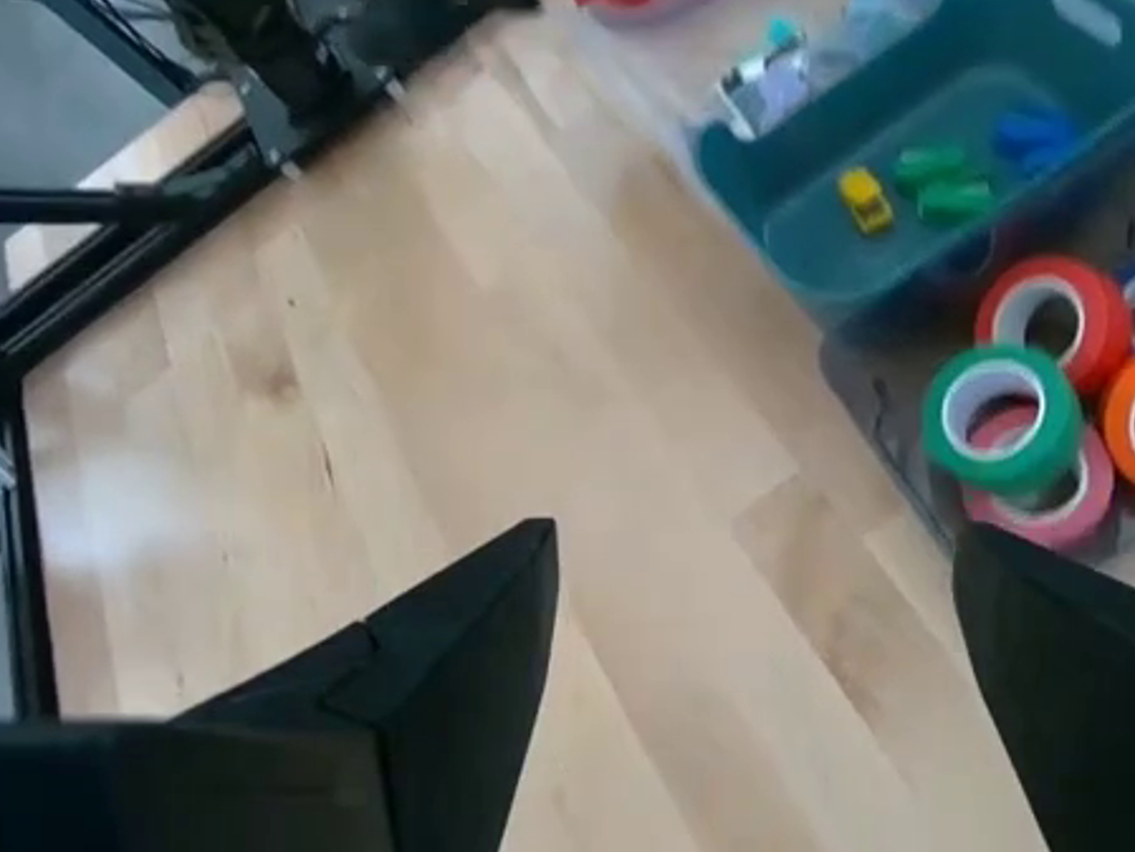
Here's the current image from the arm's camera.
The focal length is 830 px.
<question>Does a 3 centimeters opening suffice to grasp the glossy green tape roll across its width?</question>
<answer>nope</answer>
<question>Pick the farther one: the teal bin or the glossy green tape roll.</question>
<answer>the teal bin</answer>
